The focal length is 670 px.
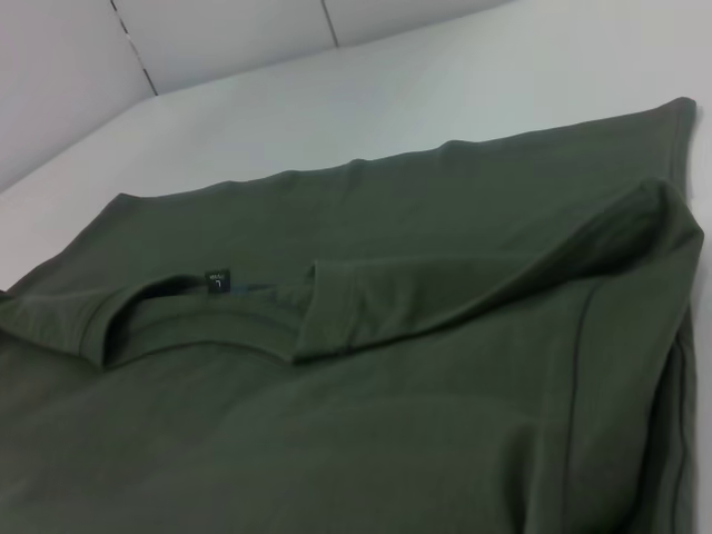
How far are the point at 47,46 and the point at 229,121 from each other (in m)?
0.378

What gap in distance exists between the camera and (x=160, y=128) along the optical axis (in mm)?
964

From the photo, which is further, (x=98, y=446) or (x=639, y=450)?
(x=98, y=446)

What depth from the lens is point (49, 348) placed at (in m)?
0.464

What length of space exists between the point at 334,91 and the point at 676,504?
2.231ft

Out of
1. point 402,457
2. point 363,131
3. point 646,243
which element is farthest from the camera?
point 363,131

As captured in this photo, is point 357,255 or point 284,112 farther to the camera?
point 284,112

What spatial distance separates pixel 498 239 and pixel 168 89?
37.25 inches

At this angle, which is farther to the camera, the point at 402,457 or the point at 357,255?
the point at 357,255

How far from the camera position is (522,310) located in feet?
1.063

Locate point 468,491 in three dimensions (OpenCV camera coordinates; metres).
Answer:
(0.038, 0.080, 0.244)

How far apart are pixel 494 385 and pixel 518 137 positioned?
276mm

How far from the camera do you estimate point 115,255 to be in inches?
22.90

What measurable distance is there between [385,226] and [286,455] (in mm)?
204

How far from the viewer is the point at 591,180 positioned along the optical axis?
16.36 inches

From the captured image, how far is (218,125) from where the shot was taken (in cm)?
86.8

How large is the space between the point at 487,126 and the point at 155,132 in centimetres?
56.7

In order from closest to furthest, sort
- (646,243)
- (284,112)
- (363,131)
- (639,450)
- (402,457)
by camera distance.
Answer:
(639,450)
(402,457)
(646,243)
(363,131)
(284,112)

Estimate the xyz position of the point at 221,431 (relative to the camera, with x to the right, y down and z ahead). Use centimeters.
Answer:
(-6.7, 7.7, 32.2)

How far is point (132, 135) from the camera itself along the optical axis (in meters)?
0.987

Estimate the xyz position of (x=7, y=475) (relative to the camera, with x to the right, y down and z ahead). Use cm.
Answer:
(-18.3, 10.6, 35.0)

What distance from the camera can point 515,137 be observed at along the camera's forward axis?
20.21 inches

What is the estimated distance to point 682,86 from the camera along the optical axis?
0.491 m
